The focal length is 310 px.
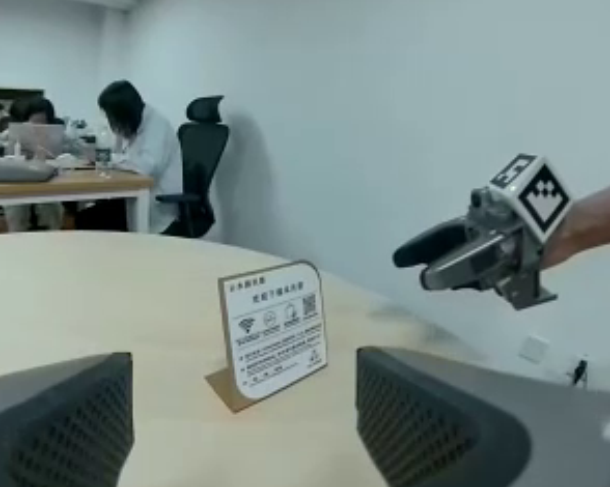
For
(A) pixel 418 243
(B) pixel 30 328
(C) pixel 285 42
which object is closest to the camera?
(B) pixel 30 328

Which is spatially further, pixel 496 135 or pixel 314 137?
pixel 314 137

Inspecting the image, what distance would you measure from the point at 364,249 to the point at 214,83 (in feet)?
4.72

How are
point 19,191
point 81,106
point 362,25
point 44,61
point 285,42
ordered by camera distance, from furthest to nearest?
point 81,106, point 44,61, point 285,42, point 362,25, point 19,191

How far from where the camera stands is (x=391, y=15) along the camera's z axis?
1.12m

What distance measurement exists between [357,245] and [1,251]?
1.32 metres

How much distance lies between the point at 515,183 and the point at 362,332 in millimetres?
249

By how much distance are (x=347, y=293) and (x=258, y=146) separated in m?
1.41

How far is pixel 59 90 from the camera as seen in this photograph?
2601 millimetres

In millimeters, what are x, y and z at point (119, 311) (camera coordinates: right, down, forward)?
(-225, 92, 345)

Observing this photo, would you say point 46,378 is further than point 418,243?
No

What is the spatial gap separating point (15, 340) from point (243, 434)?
9.90 inches

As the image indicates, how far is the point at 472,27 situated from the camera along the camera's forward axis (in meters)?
0.97

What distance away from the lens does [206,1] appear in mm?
1738

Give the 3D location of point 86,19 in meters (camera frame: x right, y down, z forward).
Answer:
(-2.404, -2.527, 2.431)

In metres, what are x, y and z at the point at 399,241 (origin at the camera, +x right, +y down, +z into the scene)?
(0.401, -0.005, 1.347)

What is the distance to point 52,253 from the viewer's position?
427 millimetres

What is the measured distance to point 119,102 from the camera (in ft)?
3.95

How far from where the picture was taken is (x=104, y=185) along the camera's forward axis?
98.5 centimetres

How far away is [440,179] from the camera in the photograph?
118.9 cm

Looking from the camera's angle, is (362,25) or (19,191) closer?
(19,191)

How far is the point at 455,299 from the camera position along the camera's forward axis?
124.4 cm

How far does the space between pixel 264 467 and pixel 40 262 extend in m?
0.45
